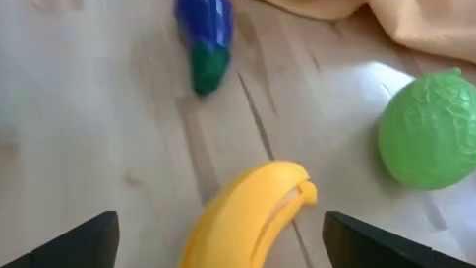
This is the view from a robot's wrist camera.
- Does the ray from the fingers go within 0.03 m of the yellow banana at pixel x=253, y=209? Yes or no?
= Yes
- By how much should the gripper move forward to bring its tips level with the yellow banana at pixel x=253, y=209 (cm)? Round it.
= 2
